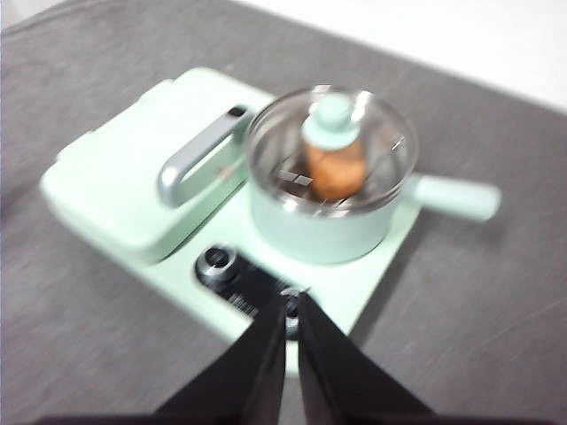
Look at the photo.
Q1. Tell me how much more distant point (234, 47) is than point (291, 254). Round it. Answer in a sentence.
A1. The gap is 0.35 m.

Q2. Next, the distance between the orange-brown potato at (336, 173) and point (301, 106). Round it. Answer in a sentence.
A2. They're about 0.08 m apart.

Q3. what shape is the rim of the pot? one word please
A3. round

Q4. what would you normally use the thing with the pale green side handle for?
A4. cooking food

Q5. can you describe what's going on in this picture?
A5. a mint green toy-like cooking set sits on a dark grey surface. it has a pot with a see-through lid and something orange-brown inside, next to a flat section with a silver handle. there's a black panel with silver knobs at the front, and dark gripper tips show at the bottom edge.

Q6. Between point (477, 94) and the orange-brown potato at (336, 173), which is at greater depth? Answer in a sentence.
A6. Point (477, 94) is more distant.

